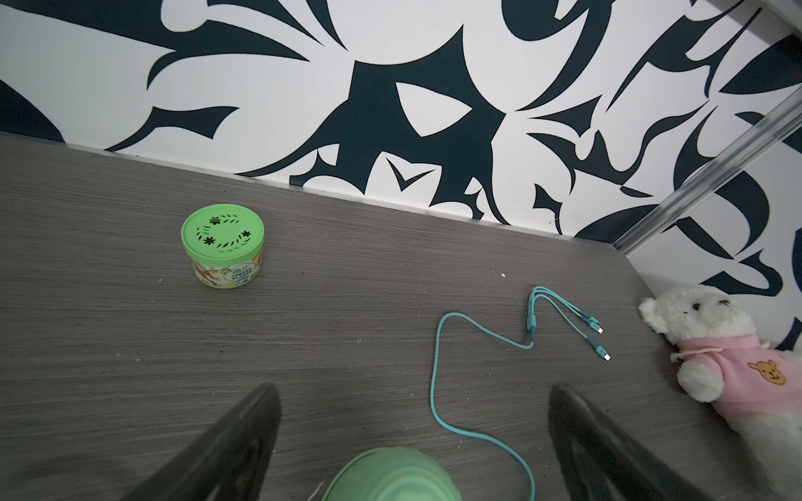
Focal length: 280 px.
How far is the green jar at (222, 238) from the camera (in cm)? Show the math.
Real span ~ 8.0 cm
Edge pixels: (222, 204), (222, 288)
Span in the image = 288 - 204 = 84 px
Distance = focal length * real span / span in the image = 280 * 8.0 / 84 = 26.7 cm
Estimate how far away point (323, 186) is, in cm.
45.9
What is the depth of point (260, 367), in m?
0.258
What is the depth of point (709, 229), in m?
0.586
